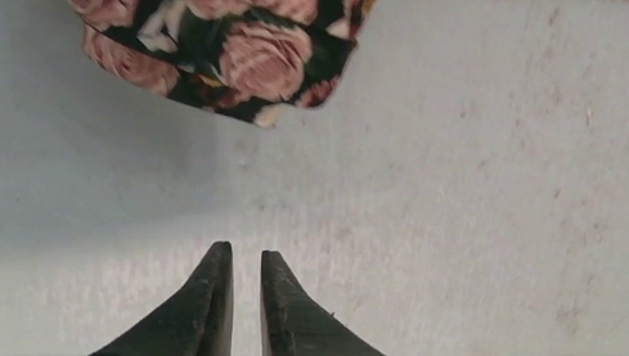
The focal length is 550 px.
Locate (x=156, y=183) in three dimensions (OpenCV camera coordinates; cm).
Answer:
(-4.6, 0.1, 15.7)

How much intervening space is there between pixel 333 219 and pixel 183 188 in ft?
0.166

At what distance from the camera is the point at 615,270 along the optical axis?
0.234 metres

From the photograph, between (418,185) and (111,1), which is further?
(418,185)

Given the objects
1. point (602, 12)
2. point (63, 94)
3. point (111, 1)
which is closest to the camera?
point (111, 1)

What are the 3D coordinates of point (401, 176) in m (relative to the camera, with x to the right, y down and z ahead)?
(0.028, 0.000, 0.186)

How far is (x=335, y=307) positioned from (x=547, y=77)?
10.5 cm

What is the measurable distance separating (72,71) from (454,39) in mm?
114

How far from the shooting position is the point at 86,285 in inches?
6.23

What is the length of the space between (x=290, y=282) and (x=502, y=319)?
0.135m

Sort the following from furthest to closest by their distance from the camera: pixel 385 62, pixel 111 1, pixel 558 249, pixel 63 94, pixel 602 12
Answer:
pixel 558 249
pixel 602 12
pixel 385 62
pixel 63 94
pixel 111 1

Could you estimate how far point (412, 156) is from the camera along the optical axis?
18.5 centimetres

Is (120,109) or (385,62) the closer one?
(120,109)

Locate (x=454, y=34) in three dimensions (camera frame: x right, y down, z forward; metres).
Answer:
(0.042, -0.044, 0.177)

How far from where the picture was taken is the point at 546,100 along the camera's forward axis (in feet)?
0.647

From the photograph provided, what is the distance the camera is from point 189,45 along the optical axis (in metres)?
0.113

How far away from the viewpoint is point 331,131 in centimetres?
17.2

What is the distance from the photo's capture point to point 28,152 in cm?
14.2

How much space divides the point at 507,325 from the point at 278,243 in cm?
10.4

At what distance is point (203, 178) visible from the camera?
162mm

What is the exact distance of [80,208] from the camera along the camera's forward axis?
0.497 feet

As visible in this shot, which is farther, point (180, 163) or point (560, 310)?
point (560, 310)

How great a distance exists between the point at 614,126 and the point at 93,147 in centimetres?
18.0
